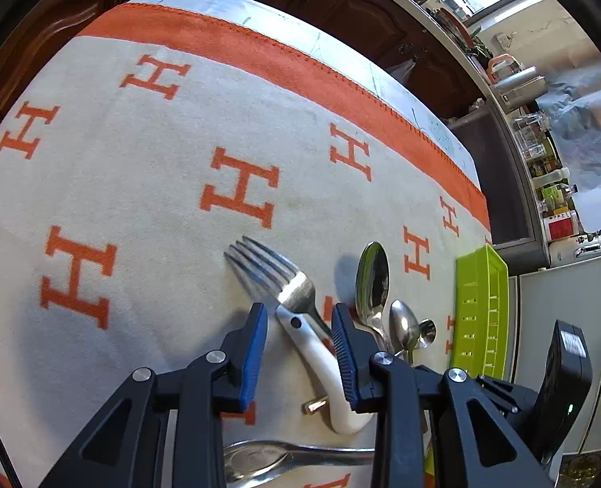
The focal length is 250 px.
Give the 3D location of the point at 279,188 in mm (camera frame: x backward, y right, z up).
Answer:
(-161, -13, 37)

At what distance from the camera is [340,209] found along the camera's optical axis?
183 millimetres

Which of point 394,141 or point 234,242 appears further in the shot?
point 394,141

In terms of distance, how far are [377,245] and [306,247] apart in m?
0.047

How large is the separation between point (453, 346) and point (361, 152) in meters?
0.236

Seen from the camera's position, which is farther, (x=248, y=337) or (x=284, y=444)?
(x=284, y=444)

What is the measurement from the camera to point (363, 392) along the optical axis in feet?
0.205

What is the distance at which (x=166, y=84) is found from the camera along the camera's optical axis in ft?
0.434

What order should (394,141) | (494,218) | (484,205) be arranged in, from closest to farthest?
1. (394,141)
2. (484,205)
3. (494,218)

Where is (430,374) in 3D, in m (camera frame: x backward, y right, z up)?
(-0.068, 0.044, -0.044)

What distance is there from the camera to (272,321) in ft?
0.457

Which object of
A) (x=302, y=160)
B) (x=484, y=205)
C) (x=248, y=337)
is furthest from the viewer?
(x=484, y=205)

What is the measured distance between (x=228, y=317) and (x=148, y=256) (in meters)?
0.054

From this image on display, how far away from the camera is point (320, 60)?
22.9 centimetres

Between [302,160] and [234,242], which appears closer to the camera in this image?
[234,242]

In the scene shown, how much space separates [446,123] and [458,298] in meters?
0.934

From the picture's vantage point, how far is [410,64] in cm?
63.9

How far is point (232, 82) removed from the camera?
0.160m

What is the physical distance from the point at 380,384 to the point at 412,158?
0.867 ft

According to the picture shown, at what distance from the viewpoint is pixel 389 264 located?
0.653ft

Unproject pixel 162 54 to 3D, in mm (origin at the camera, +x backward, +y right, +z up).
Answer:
(-133, -109, 153)

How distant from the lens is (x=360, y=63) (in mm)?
277

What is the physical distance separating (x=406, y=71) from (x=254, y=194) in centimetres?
87.6
